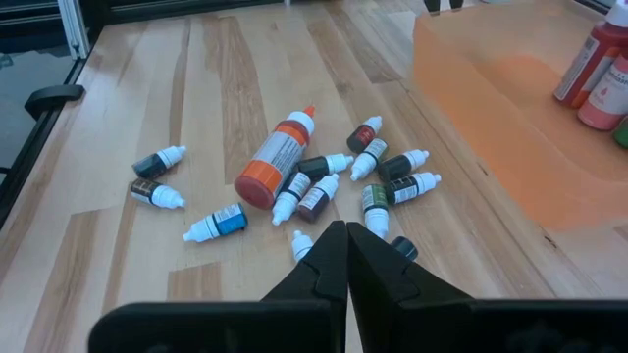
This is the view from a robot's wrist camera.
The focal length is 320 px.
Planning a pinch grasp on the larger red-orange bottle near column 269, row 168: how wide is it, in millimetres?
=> 32 millimetres
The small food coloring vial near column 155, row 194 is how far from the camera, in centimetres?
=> 25.8 centimetres
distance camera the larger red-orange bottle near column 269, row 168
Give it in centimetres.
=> 25.2 centimetres
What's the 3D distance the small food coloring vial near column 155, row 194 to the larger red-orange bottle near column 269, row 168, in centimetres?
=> 9.6 centimetres
